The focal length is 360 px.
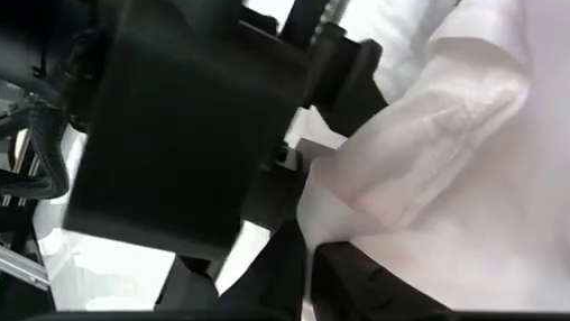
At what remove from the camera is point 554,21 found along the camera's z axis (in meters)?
0.16

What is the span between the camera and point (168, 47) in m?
0.07

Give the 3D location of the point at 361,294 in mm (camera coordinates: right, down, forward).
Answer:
(14, 24, 65)

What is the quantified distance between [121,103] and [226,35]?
2.5 cm

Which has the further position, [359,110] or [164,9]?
[359,110]

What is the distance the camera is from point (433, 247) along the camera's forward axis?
0.18 meters

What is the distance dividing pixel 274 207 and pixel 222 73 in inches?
2.47

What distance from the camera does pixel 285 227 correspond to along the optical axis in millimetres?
97

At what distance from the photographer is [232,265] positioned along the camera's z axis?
0.27 metres

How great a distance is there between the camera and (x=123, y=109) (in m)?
0.07

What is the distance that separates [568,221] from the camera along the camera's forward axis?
147mm

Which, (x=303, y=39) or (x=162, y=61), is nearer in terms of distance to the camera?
(x=162, y=61)

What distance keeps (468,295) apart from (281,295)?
137 millimetres

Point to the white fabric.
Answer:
(447, 185)

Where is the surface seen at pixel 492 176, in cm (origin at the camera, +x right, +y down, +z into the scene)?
(9.2, 0.7, 16.5)

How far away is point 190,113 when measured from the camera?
0.07m

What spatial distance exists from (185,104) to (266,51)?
20mm
